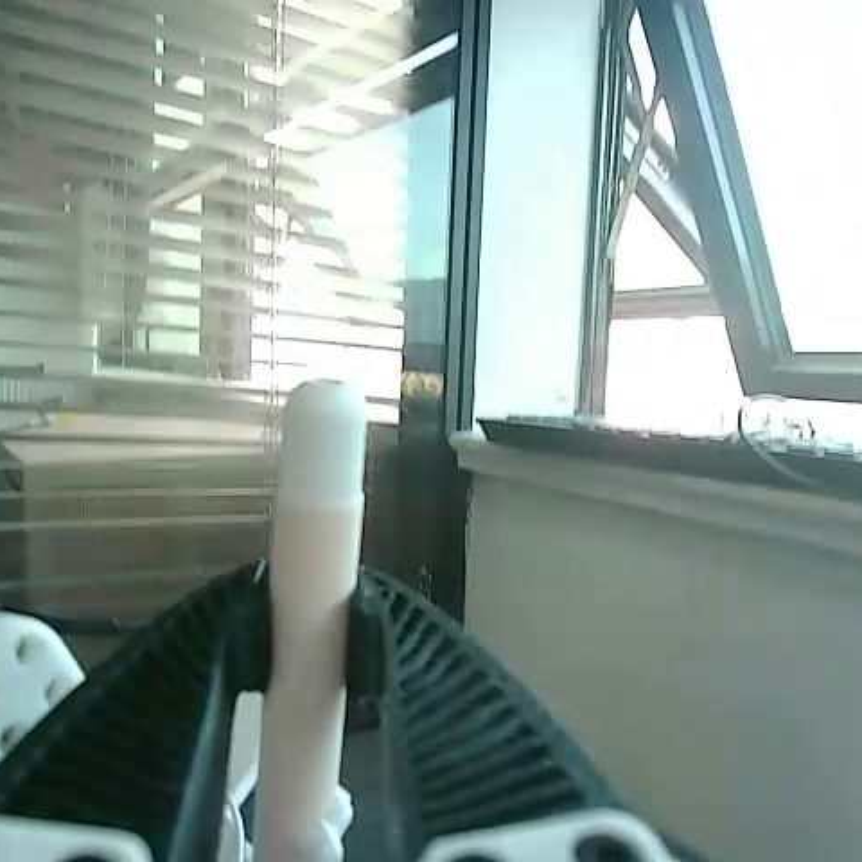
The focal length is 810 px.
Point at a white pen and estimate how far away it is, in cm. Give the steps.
Location: (313, 537)
Opposite edges: (272, 620), (347, 624)
Span in pixels = sqrt((347 - 272)^2 + (624 - 620)^2) = 75 px
Physical span: about 1.1 cm
Distance = focal length * physical span / span in pixels = 810 * 1.1 / 75 = 11.9 cm
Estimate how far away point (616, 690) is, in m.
0.618
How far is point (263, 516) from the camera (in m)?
0.713
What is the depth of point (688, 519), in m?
0.551
